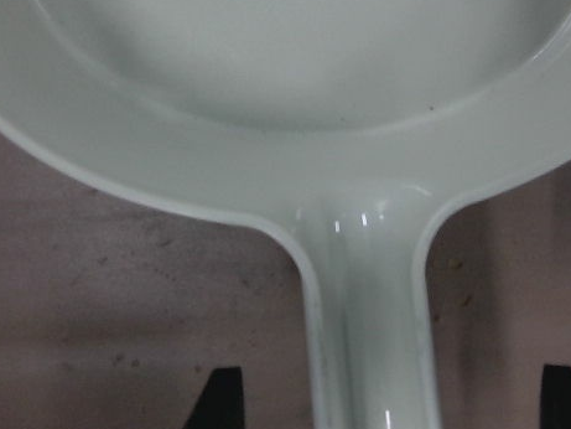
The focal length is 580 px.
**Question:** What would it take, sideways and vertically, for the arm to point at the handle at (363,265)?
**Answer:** Left by 0.8 cm, up by 4.0 cm

